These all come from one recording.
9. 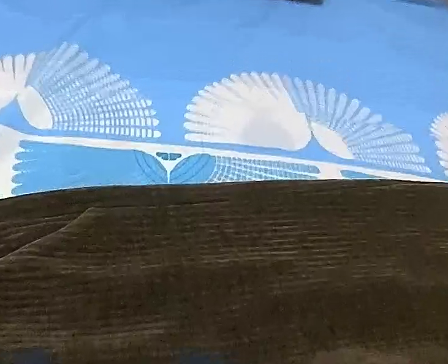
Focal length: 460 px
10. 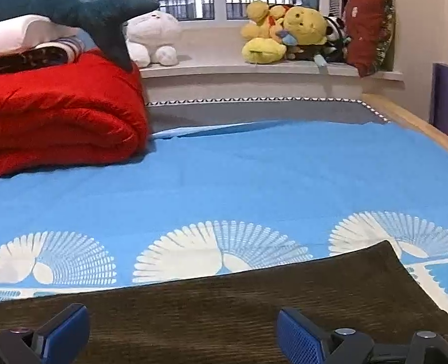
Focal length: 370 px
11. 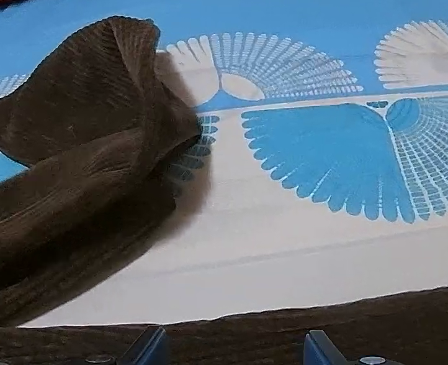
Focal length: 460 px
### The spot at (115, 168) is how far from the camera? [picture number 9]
15.2 inches

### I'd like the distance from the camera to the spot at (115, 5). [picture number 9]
24.6 inches

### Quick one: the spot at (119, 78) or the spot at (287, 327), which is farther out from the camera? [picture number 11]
the spot at (119, 78)

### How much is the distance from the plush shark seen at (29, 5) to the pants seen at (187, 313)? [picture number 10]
35.4 inches

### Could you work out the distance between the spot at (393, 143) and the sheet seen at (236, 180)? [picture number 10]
18.9 inches

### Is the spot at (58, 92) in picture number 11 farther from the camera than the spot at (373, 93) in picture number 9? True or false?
false

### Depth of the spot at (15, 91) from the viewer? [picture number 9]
17.3 inches

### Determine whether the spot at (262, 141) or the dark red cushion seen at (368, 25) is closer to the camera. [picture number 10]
the spot at (262, 141)

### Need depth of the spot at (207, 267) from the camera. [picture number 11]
12.5 inches

